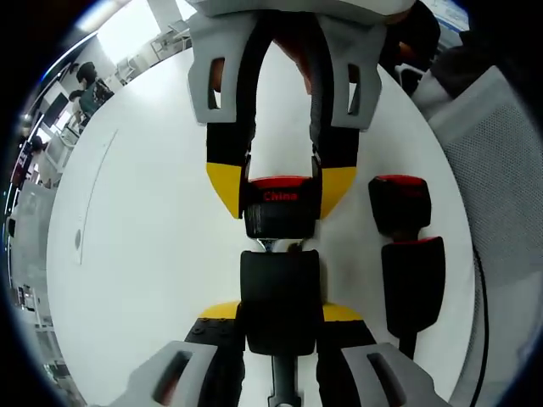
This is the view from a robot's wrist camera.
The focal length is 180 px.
<question>is the spot at pixel x=380, y=259 further away than 20 cm from cam
Answer yes or no.</question>
<answer>No.</answer>
<question>Range to the spot at pixel x=163, y=178 in centimeters?</question>
<answer>17.0</answer>
<question>distance from camera to the spot at pixel x=125, y=207 in centimeters?</question>
<answer>16.6</answer>
<question>Checking: how far is the spot at pixel x=398, y=153 from my camera right now in centimeters?</question>
<answer>15.4</answer>
<question>what is distance of the spot at pixel x=365, y=291 to the camera
(in centimeters)</question>
<answer>12.1</answer>
